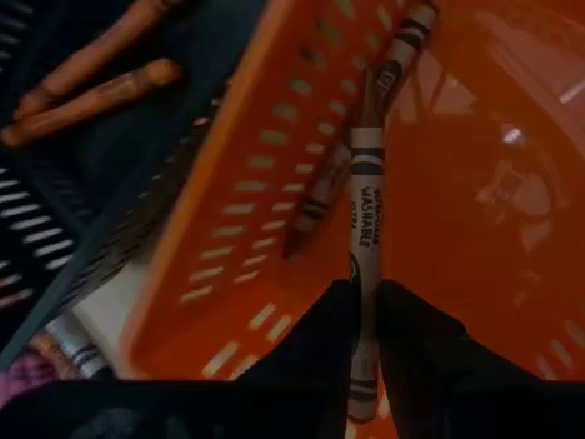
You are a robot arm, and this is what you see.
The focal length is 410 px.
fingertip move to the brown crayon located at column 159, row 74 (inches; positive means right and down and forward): [-3, -2, 2]
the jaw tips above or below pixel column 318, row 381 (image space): above
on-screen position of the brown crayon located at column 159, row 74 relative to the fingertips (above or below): above
